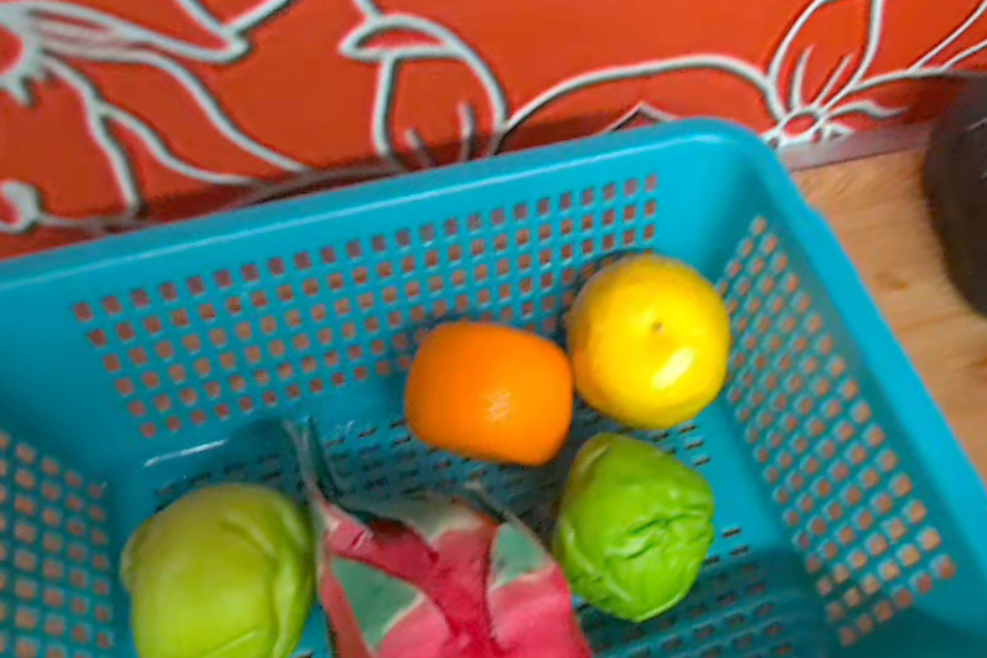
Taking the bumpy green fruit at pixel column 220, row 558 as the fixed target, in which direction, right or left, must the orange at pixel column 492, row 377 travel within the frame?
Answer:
Left
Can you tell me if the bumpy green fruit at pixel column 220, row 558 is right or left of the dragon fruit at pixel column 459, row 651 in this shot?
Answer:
Left
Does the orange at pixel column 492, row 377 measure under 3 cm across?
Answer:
No
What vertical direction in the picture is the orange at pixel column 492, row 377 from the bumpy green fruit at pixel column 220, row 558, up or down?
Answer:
Up
